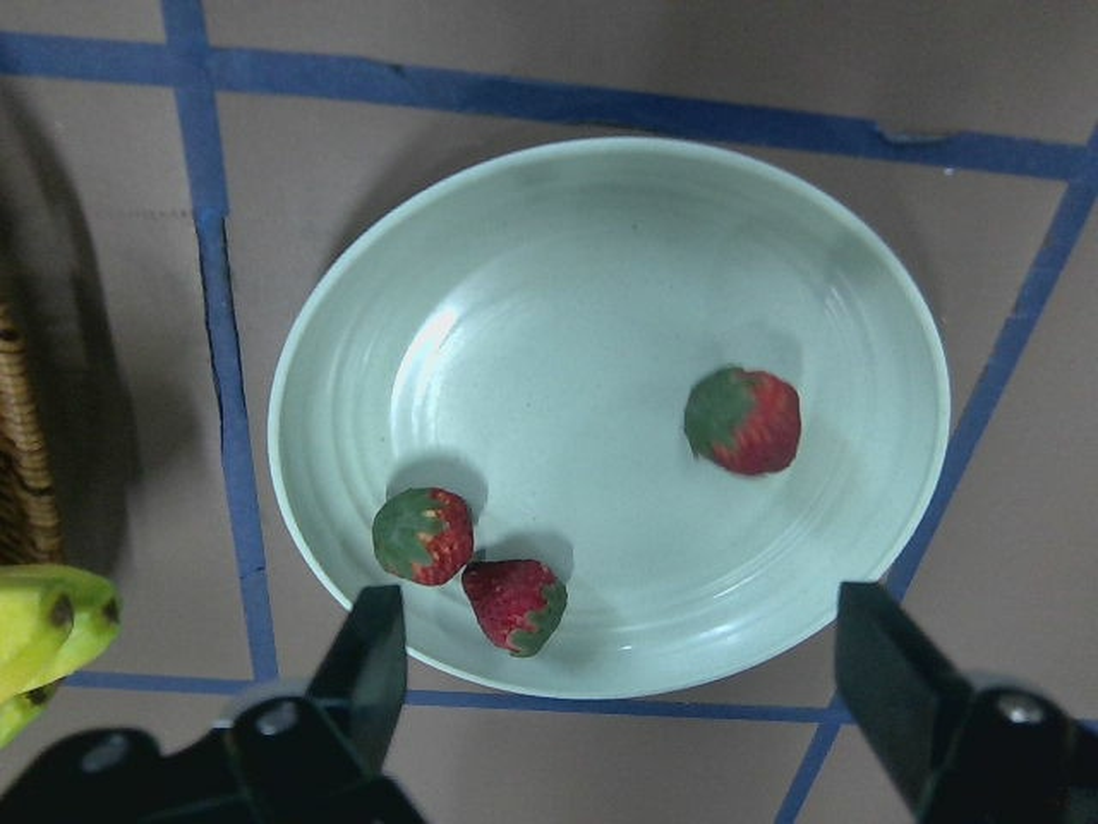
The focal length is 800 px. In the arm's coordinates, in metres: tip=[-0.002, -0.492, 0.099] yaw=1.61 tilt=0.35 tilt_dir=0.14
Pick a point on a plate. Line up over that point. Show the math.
Plate: at (505, 347)
Going straight down, the gripper lands at: (593, 371)
Gap right in the picture ≈ -0.026 m
Gap up in the picture ≈ 0.010 m
Picture right, in the arm's axes = (cos(yaw), sin(yaw)) = (cos(1.61), sin(1.61)) = (-0.039, 0.999)
Picture up, in the arm's axes = (-sin(yaw), cos(yaw)) = (-0.999, -0.039)
Move = gap right × picture right + gap up × picture up = -0.026 × (-0.039, 0.999) + 0.010 × (-0.999, -0.039) = (-0.009, -0.026) m
New position = tip + move = (-0.002, -0.492) + (-0.009, -0.026) = (-0.011, -0.518) m
Length of the move = √((-0.009)² + (-0.026)²) = 0.028 m
Lined up before moving (within 0.02 m)? 0.028 ≥ 0.02, so no
